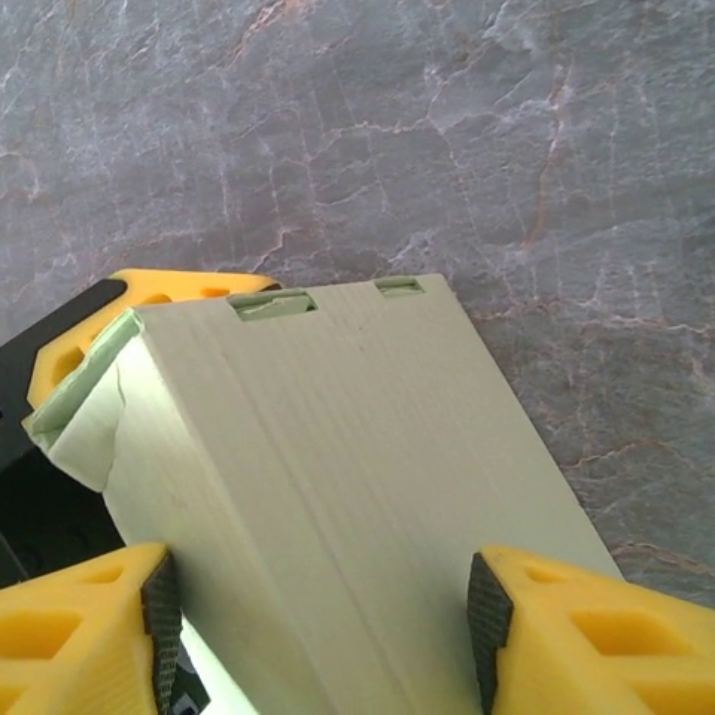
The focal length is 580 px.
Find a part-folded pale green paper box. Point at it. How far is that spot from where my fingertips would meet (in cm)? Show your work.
Where the fingertips would meet: pixel (327, 571), depth: about 9.3 cm
Part-folded pale green paper box: pixel (326, 443), depth: about 9.5 cm
Ahead = object depth - fingertip depth = 9.5 - 9.3 = 0.2 cm
Right of the fingertips: about 0.0 cm
Down from the fingertips: about -2.0 cm
Straight-line distance = sqrt(ahead^2 + right^2 + down^2) = sqrt(0.2^2 + 0.0^2 + (-2.0)^2) = 2.0 cm
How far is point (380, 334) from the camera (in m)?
0.119
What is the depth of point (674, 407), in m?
0.131
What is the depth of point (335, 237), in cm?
17.5
